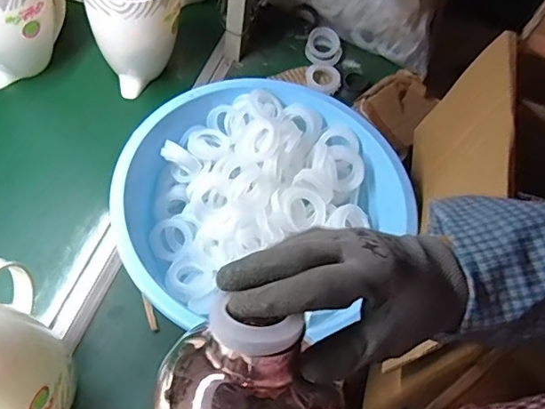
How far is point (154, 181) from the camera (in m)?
0.61
